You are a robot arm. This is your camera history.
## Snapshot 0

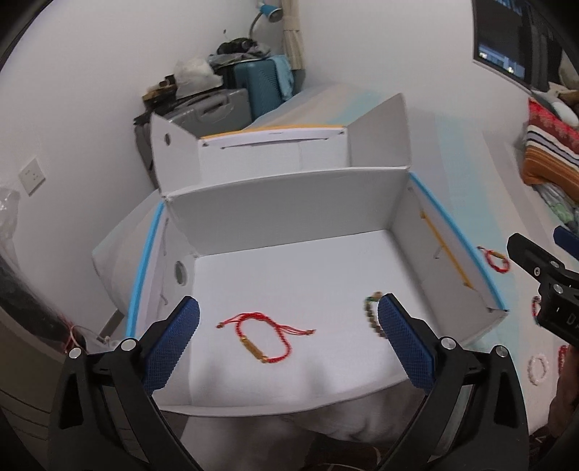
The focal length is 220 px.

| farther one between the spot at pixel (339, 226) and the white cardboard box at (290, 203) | the spot at pixel (339, 226) |
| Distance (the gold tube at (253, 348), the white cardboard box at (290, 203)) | 0.186 metres |
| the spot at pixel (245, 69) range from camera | 0.745 metres |
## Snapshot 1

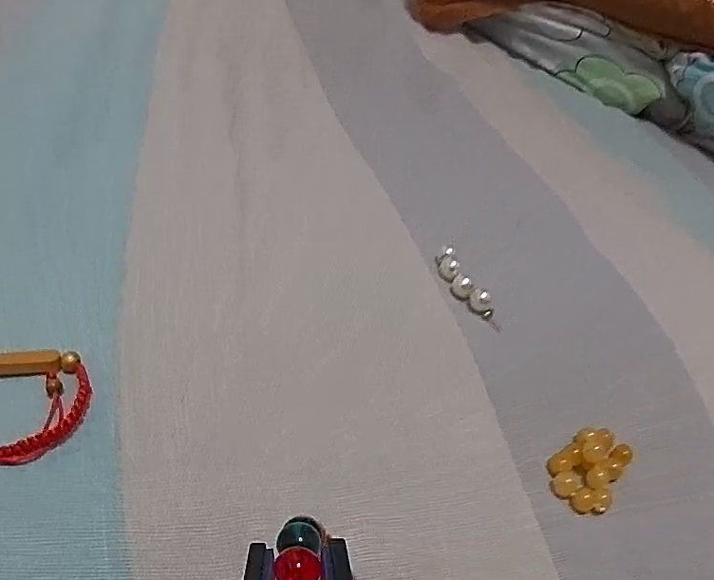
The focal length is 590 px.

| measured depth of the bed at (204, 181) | 0.333 metres |
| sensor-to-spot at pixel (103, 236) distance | 0.274 metres |
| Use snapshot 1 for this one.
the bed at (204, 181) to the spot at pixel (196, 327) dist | 0.128 metres |
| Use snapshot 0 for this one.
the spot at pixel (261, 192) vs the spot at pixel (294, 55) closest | the spot at pixel (261, 192) |
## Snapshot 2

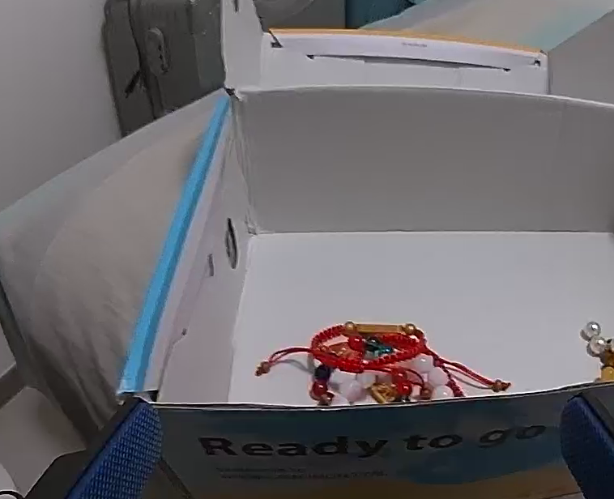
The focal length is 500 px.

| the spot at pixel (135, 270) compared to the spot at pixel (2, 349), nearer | the spot at pixel (135, 270) |
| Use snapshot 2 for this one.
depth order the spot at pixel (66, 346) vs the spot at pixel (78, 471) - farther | the spot at pixel (66, 346) |
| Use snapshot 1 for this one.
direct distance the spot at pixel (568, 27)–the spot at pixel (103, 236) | 0.681 metres |
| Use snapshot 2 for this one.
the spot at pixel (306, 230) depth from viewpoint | 0.389 metres |
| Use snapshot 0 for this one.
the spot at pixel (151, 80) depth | 0.599 metres |
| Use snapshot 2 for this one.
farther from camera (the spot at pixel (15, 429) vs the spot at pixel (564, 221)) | the spot at pixel (15, 429) |
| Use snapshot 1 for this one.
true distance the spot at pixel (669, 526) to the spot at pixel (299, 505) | 0.165 metres |
